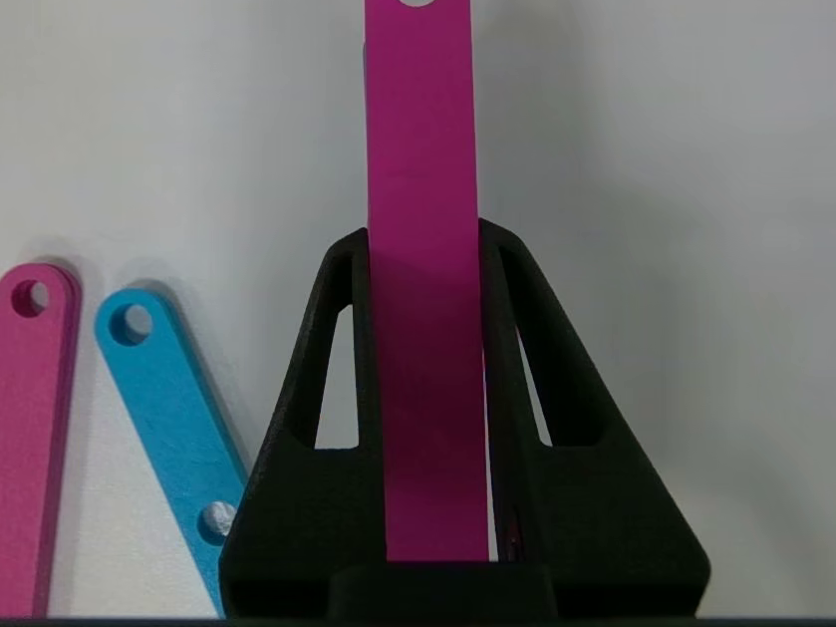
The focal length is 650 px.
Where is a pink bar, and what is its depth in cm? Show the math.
Position in the image: (421, 110)
Endpoints: (369, 251), (480, 247)
Size in the image = √((480 − 369)² + (251 − 247)²) = 111 px
True size ≈ 2.0 cm
Depth = focal length × true size / size in the image = 650 × 2.0 / 111 = 11.7 cm
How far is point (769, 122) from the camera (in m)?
0.159
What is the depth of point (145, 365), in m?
0.152
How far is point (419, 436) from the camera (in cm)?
11.7
